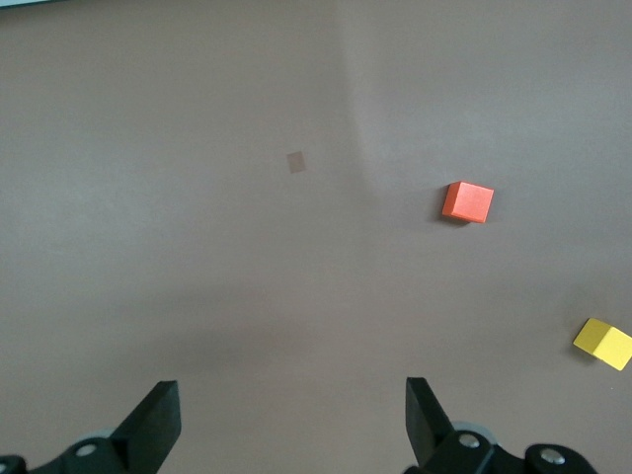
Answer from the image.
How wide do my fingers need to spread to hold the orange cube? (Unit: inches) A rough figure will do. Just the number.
2
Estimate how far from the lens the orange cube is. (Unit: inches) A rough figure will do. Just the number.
21
